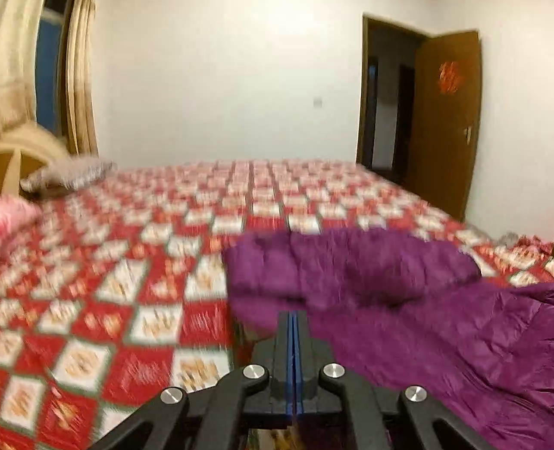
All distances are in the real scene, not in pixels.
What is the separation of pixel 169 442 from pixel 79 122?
7.059 ft

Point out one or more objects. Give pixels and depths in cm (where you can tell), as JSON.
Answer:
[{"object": "brown door", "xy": [446, 115], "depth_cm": 209.2}, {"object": "cream headboard", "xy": [19, 146]}, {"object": "grey patterned pillow", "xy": [71, 171], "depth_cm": 108.6}, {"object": "purple quilted jacket", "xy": [436, 321]}]

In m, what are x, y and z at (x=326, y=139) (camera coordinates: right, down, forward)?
(0.465, -0.830, 2.422)

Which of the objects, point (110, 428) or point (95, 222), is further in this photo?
point (95, 222)

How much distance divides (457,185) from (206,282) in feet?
8.245

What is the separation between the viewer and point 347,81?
2.226m

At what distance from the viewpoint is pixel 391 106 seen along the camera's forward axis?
3868 millimetres

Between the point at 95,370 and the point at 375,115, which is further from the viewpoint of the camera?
the point at 375,115

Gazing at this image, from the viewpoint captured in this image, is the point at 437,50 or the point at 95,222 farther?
the point at 437,50

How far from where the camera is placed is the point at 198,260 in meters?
0.506

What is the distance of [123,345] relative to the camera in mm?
288

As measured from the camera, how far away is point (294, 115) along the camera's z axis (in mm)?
2292

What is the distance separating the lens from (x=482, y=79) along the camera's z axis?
156.1 cm

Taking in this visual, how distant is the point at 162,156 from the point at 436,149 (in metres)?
2.682

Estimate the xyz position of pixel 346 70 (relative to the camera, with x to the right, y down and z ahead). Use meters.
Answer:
(0.644, -1.504, 2.174)

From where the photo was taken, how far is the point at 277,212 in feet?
2.435

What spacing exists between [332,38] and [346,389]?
2.725 meters

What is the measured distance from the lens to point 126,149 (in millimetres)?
2098
